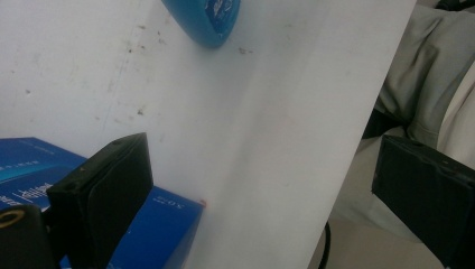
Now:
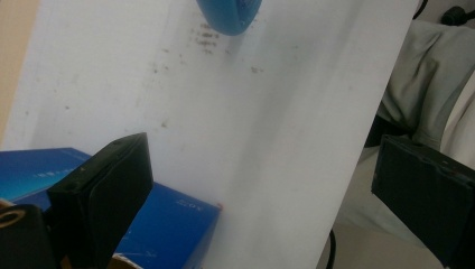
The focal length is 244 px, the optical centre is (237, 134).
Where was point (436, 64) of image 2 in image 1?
[436, 51]
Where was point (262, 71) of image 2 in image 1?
[251, 52]
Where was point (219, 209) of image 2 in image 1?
[202, 205]
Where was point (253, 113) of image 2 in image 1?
[241, 100]
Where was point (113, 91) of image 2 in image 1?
[82, 73]
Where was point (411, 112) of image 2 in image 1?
[407, 103]
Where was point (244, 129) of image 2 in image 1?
[231, 118]
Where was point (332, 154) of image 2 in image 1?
[327, 145]
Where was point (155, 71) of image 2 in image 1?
[129, 50]
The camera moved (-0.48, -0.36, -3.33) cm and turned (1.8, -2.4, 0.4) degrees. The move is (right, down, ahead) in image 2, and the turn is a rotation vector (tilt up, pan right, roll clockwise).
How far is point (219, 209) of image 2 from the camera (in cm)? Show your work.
Same point in image 1: (202, 205)
Lens distortion: small
With the camera's turn undone = (202, 205) rotated by (-1.8, 2.4, -0.4) degrees = (213, 213)
Disparity in x = 213 - 219 = -6 px, too small to triangulate
Estimated depth ≈ 32.7 cm
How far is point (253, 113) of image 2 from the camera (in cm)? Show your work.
Same point in image 1: (241, 100)
Lens distortion: small
With the camera's turn undone = (241, 100) rotated by (-1.8, 2.4, -0.4) degrees = (251, 108)
Disparity in y = 108 - 113 = -5 px, too small to triangulate
Estimated depth ≈ 32.1 cm
